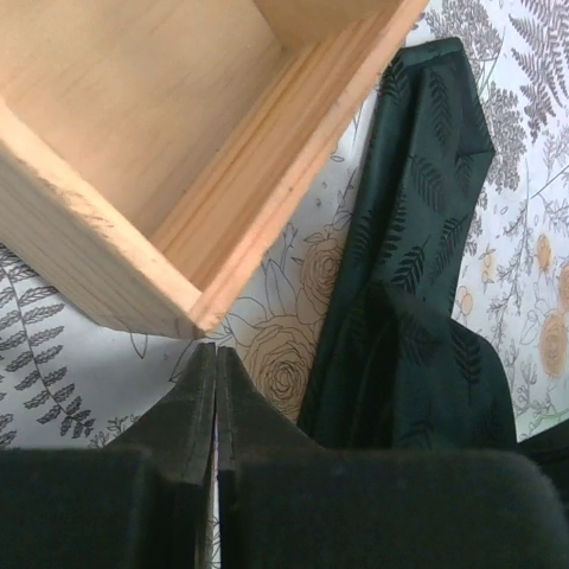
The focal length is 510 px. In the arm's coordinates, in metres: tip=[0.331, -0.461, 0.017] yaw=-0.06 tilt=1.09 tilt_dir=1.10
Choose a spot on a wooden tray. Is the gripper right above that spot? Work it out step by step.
Wooden tray: pixel (125, 125)
Going straight down, the gripper lands at: (206, 353)
Gap right in the image ≈ -0.031 m
Gap up in the image ≈ 0.062 m
Image right, in the arm's axes = (cos(yaw), sin(yaw)) = (cos(-0.06), sin(-0.06)) = (0.998, -0.060)
Image up, in the arm's axes = (-sin(yaw), cos(yaw)) = (0.060, 0.998)
Move = gap right · image right + gap up · image up = -0.031 · (0.998, -0.060) + 0.062 · (0.060, 0.998) = (-0.027, 0.064) m
New position = tip + move = (0.331, -0.461) + (-0.027, 0.064) = (0.304, -0.397) m
Length of the move = √((-0.027)² + 0.064²) = 0.069 m
Lined up (within 0.02 m)? 0.069 ≥ 0.02, so no
